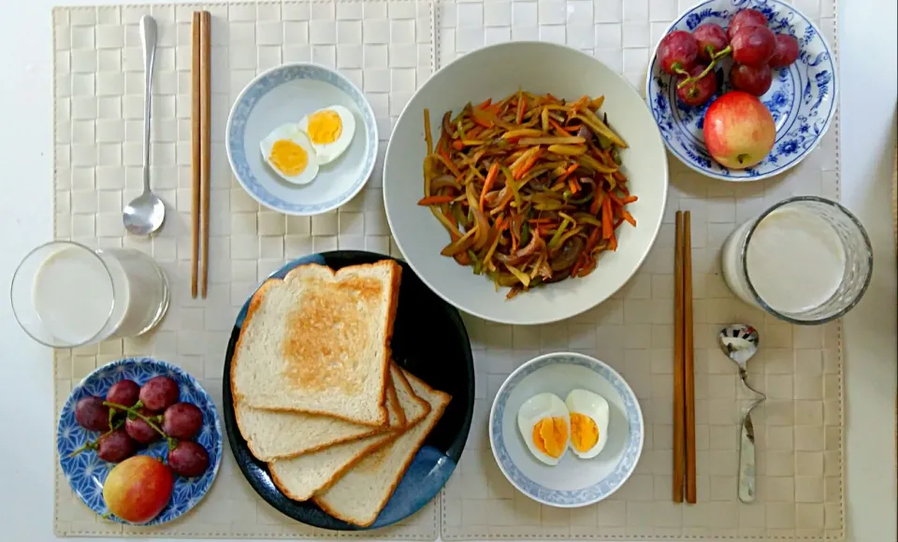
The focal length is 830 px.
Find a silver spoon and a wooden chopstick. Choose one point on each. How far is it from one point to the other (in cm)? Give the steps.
Silver spoon: at (146, 202), depth: about 70.0 cm
Wooden chopstick: at (679, 363), depth: about 67.5 cm
Difference in the image plane: about 45.9 cm
Depth difference = 70.0 - 67.5 = 2.5 cm
Straight-line distance = sqrt(difference in the image plane^2 + depth difference^2) = sqrt(45.9^2 + 2.5^2) = 46.0 cm
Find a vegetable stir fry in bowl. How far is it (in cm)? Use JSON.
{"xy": [527, 182], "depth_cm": 64.0}
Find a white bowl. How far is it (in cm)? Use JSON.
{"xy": [499, 84], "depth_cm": 65.6}
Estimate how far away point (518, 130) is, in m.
0.64
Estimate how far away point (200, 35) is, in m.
0.69
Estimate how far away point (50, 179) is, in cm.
71.7
